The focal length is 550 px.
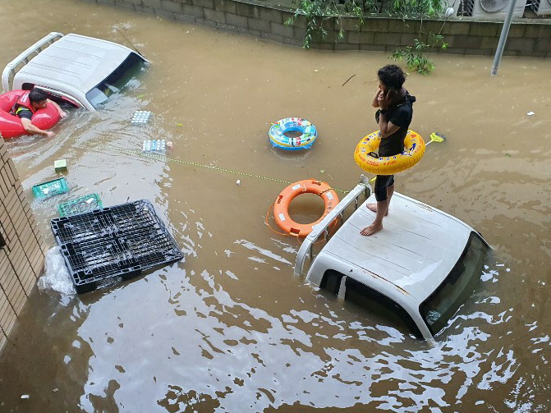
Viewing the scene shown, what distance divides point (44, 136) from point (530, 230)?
7266 millimetres

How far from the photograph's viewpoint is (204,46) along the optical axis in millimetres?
11019

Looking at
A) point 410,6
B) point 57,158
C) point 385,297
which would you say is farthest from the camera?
point 410,6

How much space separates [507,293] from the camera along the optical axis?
246 inches

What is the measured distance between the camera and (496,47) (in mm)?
10336

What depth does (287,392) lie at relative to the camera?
218 inches

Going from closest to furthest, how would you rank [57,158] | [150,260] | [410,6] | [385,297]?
[385,297]
[150,260]
[57,158]
[410,6]

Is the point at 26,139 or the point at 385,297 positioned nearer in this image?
the point at 385,297

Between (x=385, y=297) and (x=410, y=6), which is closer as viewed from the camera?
(x=385, y=297)

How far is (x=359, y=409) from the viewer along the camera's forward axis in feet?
17.6

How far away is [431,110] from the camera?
30.3 feet

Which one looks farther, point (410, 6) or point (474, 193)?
point (410, 6)

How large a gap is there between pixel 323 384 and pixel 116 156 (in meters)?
4.86

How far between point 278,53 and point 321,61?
86 centimetres

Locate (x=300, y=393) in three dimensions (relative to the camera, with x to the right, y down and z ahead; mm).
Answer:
(259, 1902, 5516)

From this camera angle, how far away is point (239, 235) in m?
7.24

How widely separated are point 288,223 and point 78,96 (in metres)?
4.29

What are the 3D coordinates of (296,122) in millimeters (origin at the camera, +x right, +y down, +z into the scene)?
(327, -1299, 8727)

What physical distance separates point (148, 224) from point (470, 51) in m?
6.98

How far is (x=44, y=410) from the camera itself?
5437 mm

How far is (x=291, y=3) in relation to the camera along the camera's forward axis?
11.5 metres

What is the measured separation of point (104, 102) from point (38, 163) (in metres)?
1.60

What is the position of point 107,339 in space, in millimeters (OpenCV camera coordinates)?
(-1827, 1450, 6034)
